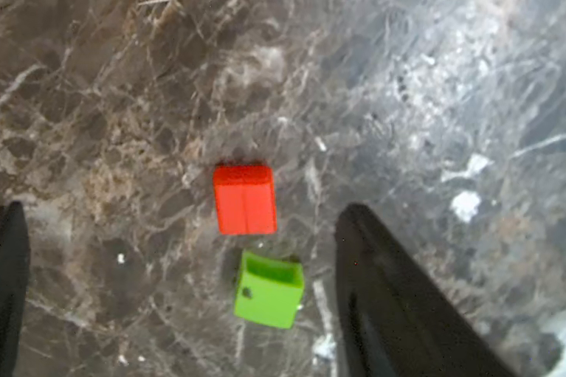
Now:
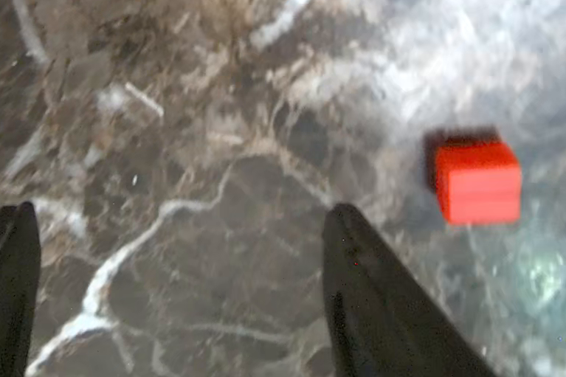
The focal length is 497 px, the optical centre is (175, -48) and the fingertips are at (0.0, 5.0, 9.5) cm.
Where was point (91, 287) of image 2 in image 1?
out of view
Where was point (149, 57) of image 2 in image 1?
out of view
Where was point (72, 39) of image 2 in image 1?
out of view
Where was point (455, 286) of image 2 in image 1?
[174, 357]
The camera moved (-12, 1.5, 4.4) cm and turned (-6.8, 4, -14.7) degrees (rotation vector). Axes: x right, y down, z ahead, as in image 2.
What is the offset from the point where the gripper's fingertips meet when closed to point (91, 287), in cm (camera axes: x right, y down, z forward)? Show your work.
Same point in image 1: out of view, so can't triangulate
Depth by eye ≈ 15.4 cm
Right of the camera ≈ -2.6 cm
Down from the camera ≈ 9.7 cm
From the fingertips = (right, down, depth) - fingertips = (-2.6, 9.7, 15.4) - (0.0, 5.0, 9.5) = (-2.6, 4.7, 5.9) cm
Is that point where the fingertips would close? no
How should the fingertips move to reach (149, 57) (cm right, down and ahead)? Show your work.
Same point in image 1: out of view, so can't triangulate
Depth by eye ≈ 12.5 cm
Right of the camera = (x - centre x) * depth / focal length = (149 - 175) * 12.5 / 497 = -0.7 cm
Down from the camera = (y - centre y) * depth / focal length = (57 - (-48)) * 12.5 / 497 = 2.6 cm
From the fingertips = (right, down, depth) - fingertips = (-0.7, 2.6, 12.5) - (0.0, 5.0, 9.5) = (-0.7, -2.4, 3.0) cm
Is that point where the fingertips would close? no
